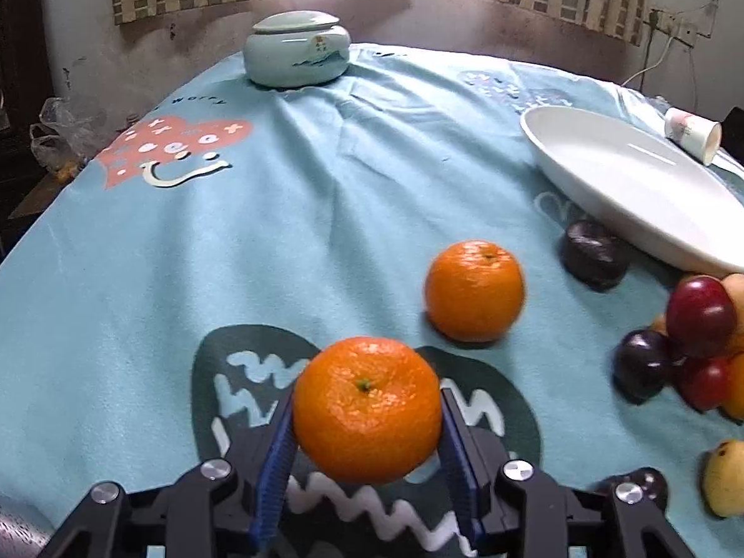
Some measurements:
Hey, how wide's the large orange at pixel (367, 403)? Round it.
Answer: 4 cm
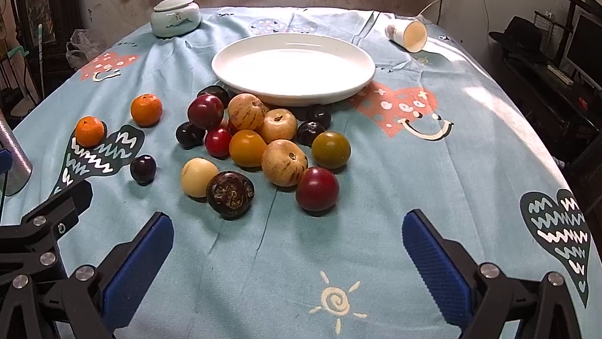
Hey, how wide's the dark wrinkled fruit at pixel (231, 192)? Round it.
Answer: 4 cm
